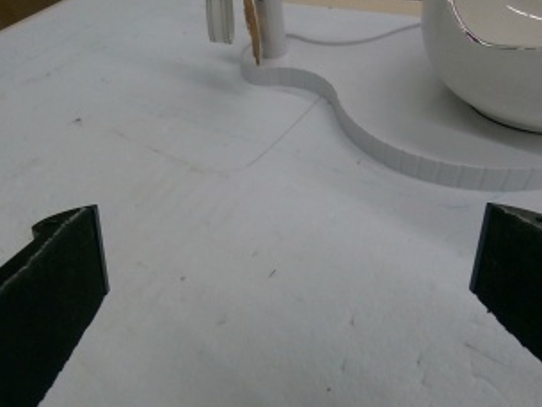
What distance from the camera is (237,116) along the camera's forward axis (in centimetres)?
27.7

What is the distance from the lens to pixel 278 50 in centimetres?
29.8

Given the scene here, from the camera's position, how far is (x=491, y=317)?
15.9 centimetres

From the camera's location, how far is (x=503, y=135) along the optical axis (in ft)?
0.69

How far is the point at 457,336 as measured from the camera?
0.15 m

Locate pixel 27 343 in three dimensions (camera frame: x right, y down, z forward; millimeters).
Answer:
(-42, 24, 64)

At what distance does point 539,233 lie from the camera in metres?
0.08

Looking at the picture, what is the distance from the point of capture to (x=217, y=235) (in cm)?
20.5

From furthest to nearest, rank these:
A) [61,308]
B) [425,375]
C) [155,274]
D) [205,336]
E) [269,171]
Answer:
1. [269,171]
2. [155,274]
3. [205,336]
4. [425,375]
5. [61,308]

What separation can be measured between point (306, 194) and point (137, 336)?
11.3cm

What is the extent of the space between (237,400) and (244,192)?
112mm

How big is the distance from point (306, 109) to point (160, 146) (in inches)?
4.13

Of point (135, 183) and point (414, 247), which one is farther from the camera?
point (135, 183)

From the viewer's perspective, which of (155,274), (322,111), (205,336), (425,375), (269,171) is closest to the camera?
(425,375)

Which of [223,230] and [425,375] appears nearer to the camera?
[425,375]

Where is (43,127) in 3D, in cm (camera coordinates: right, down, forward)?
(-18.8, -6.3, 30.6)

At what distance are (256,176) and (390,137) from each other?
0.257 ft

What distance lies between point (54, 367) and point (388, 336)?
0.414ft

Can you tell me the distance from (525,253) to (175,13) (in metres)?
0.45

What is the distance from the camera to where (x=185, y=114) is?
28.8 centimetres

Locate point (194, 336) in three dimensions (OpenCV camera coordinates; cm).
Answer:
(-3.4, 5.8, 16.7)

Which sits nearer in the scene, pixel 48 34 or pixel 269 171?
pixel 269 171

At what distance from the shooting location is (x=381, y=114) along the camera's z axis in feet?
0.77
